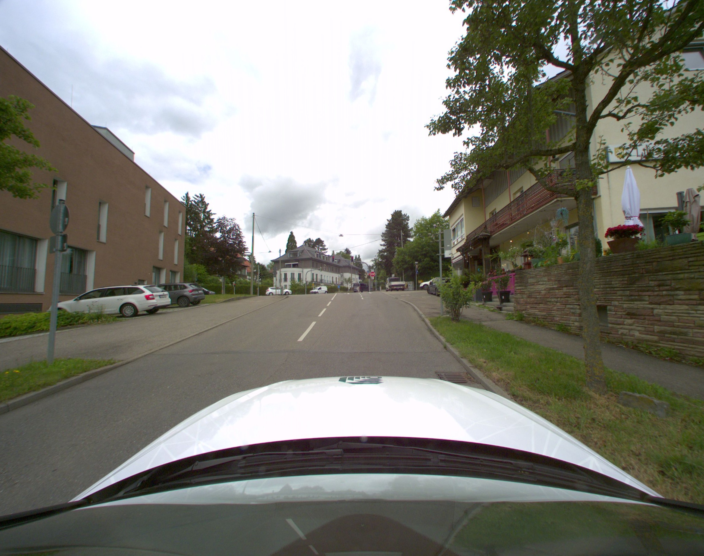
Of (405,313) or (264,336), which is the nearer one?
(264,336)

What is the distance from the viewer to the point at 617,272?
19.0ft

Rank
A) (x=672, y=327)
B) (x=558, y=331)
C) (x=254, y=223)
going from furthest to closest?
(x=254, y=223), (x=558, y=331), (x=672, y=327)

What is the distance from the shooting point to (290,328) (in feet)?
28.3

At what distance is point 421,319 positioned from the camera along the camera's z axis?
1005cm

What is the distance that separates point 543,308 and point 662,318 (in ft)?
9.89

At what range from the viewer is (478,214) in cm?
1974

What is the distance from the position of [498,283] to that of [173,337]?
1247 centimetres

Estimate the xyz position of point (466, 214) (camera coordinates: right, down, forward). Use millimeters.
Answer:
(8227, -4570, 19845)

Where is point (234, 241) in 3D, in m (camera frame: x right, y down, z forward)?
(-11.55, -3.25, 24.93)

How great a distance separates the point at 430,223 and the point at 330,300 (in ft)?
82.1

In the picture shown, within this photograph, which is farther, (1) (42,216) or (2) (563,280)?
(1) (42,216)

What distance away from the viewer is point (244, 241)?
24975 millimetres

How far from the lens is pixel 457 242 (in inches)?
886

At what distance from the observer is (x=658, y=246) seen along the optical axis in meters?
5.05

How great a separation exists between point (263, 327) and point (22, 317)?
33.3ft

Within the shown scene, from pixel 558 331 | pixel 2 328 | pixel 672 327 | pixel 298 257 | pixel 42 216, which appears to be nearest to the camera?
pixel 672 327

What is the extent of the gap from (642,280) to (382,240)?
4979cm

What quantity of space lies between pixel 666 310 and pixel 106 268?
24.8 metres

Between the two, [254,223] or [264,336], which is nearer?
[264,336]

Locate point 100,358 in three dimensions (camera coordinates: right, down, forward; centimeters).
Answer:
(-533, 169, 547)

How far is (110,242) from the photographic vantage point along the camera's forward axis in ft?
56.2

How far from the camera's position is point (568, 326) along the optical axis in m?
7.01
